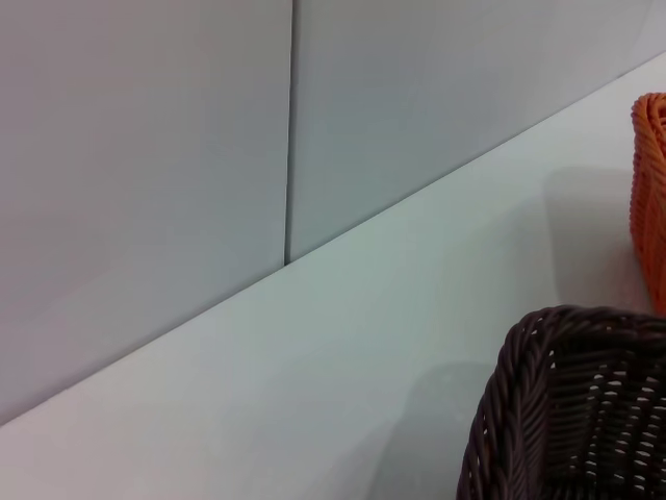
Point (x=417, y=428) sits 36.6 cm from the camera.
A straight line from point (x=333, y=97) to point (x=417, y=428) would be 20.1 cm long.
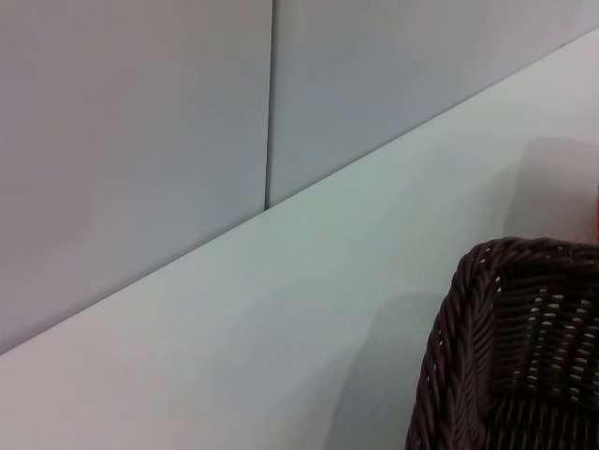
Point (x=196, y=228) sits 41.3 cm from the camera.
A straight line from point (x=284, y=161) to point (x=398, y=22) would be 13.6 cm long.
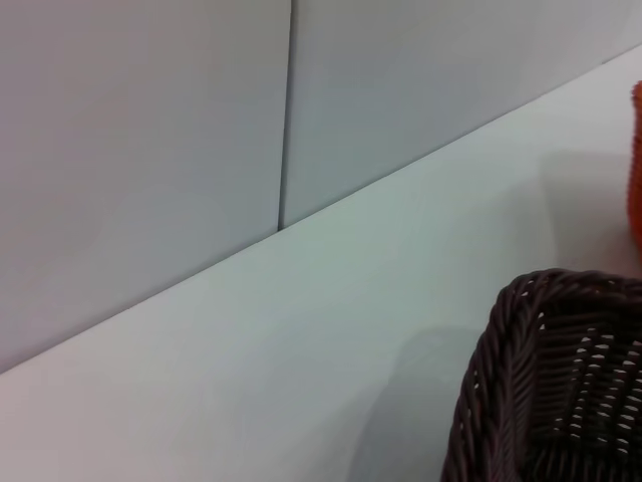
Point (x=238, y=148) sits 36.3 cm from the camera.
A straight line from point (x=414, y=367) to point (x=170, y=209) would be 17.5 cm long.
